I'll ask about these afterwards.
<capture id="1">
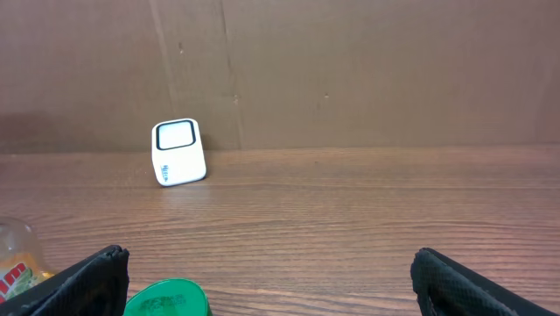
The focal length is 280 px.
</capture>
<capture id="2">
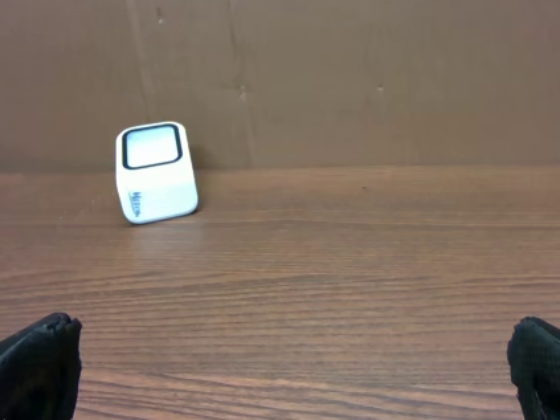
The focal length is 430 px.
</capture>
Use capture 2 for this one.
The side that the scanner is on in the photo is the left.
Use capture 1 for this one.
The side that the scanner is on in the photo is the left.
